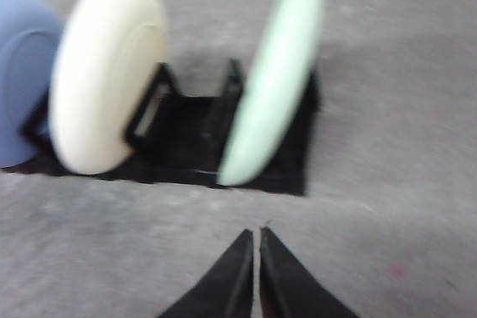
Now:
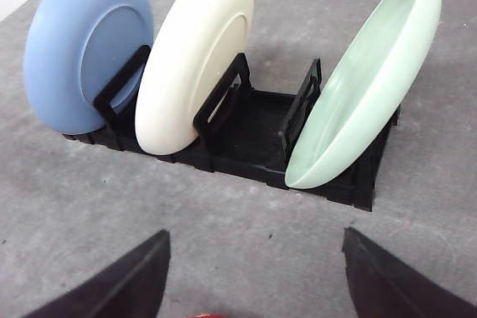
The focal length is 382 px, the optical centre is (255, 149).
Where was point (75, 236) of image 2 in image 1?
[22, 270]
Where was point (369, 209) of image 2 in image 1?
[303, 195]
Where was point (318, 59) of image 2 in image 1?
[233, 60]
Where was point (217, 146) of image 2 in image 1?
[154, 157]
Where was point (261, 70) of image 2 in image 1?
[190, 77]
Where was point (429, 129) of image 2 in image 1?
[348, 111]
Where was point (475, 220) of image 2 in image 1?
[395, 188]
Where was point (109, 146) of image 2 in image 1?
[47, 173]
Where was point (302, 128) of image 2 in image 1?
[229, 127]
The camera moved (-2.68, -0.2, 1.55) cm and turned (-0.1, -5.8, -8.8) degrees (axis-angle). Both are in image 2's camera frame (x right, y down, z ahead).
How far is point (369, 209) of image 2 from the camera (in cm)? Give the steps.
Match in image 1: (303, 195)
Lens distortion: small
With the camera's turn undone = (303, 195) rotated by (0.1, 5.8, 8.8) degrees = (335, 205)
Shift in x = 335 - 369 = -34 px
Pixels from centre = 335 - 255 = 80 px
Depth = (focal length · move right - pixels from centre · move ahead) / shift = (382 · (-2.68) - 80 · 1.55) / (-34) = (-1023.76 - 124) / (-34) = -1147.76 / (-34) = 33.8 cm
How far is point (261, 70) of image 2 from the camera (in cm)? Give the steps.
Match in image 1: (190, 77)
Lens distortion: small
With the camera's turn undone = (190, 77) rotated by (0.1, 5.8, 8.8) degrees = (241, 71)
Shift in x = 241 - 261 = -20 px
Pixels from centre = 241 - 255 = -14 px
Depth = (focal length · move right - pixels from centre · move ahead) / shift = (382 · (-2.68) - (-14) · 1.55) / (-20) = (-1023.76 - (-21.7)) / (-20) = -1002.06 / (-20) = 50.1 cm
